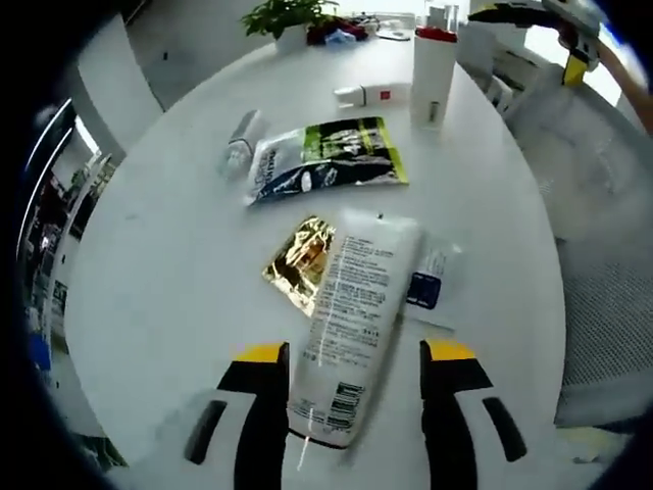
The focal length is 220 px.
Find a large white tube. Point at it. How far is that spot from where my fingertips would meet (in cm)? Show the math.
Where the fingertips would meet: at (344, 335), depth ~ 12.4 cm
Large white tube: at (352, 316), depth ~ 11.5 cm
Forward = object depth - fingertip depth = 11.5 - 12.4 = -0.9 cm
Right of the fingertips ~ 0.5 cm
Down from the fingertips ~ -1.5 cm
Distance = sqrt(forward**2 + right**2 + down**2) = sqrt((-0.9)**2 + 0.5**2 + (-1.5)**2) = 1.8 cm
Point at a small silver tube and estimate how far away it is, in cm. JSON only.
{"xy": [242, 137], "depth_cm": 20.8}
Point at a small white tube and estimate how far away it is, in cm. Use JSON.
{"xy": [369, 96], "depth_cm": 24.1}
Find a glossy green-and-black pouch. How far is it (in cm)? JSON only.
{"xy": [327, 168], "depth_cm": 19.5}
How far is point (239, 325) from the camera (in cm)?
14.3
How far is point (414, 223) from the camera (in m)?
0.150
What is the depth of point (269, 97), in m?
0.315
